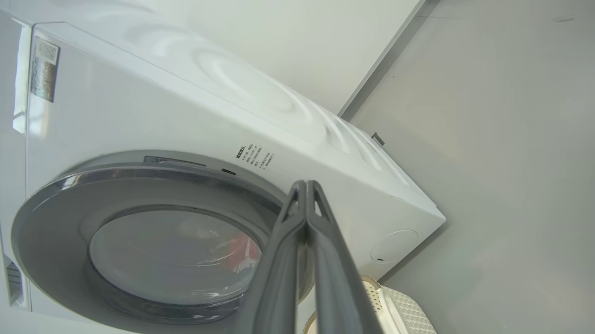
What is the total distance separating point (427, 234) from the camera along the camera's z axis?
40.1cm
